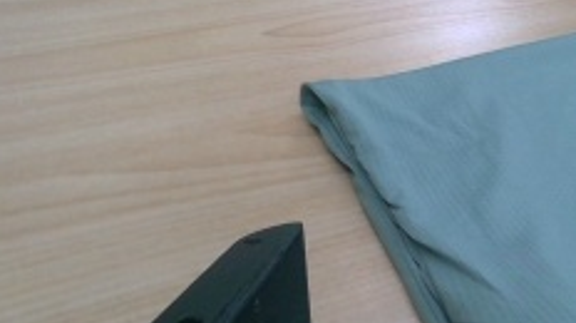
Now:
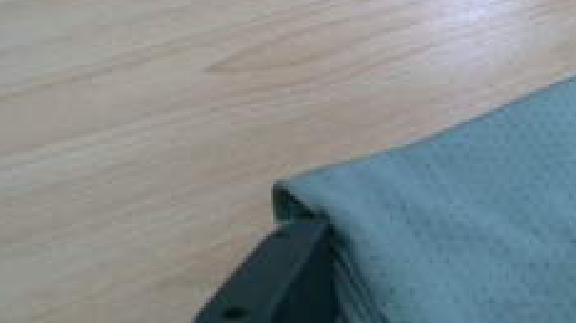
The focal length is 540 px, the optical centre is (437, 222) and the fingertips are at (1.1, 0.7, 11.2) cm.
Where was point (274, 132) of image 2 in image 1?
[301, 68]
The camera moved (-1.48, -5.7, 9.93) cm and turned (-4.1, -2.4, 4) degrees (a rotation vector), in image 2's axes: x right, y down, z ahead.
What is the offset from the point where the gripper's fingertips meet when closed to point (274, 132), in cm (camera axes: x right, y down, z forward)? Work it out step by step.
In image 1: (301, 68)
Lens distortion: small
With the camera's turn undone = (301, 68) rotated by (4.1, 2.4, -4) degrees = (310, 36)
Shift in y = 36 - 132 = -96 px
Pixels from centre = 36 - 222 = -186 px
Depth = (focal length * move down - pixels from centre * move ahead) / shift = (540 * (-5.7) - (-186) * 9.93) / (-96) = (-3078 - (-1846.98)) / (-96) = -1231.02 / (-96) = 12.8 cm
Right of the camera = (x - centre x) * depth / focal length = (274 - 437) * 12.8 / 540 = -3.9 cm
Down from the camera = (y - centre y) * depth / focal length = (132 - 222) * 12.8 / 540 = -2.1 cm
Offset = (right, down, depth) - fingertips = (-3.9, -2.1, 12.8) - (1.1, 0.7, 11.2) = (-5.0, -2.8, 1.6) cm
Is that point where the fingertips would close? no
